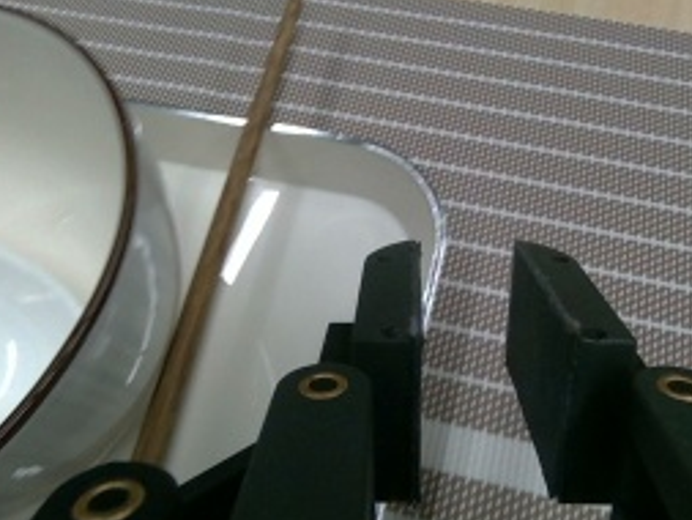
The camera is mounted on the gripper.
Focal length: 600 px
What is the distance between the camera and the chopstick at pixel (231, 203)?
The z-distance from the camera to the chopstick at pixel (231, 203) is 17.9 centimeters.
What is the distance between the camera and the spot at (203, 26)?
The z-distance from the camera to the spot at (203, 26) is 22.2 centimeters.
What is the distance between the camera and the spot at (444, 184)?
The z-distance from the camera to the spot at (444, 184) is 17.8 centimeters.
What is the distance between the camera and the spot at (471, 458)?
The z-distance from the camera to the spot at (471, 458) is 14.1 centimeters.
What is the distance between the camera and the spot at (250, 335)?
The z-distance from the camera to the spot at (250, 335) is 16.2 centimeters.
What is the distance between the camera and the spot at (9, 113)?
The z-distance from the camera to the spot at (9, 113) is 14.2 centimeters.
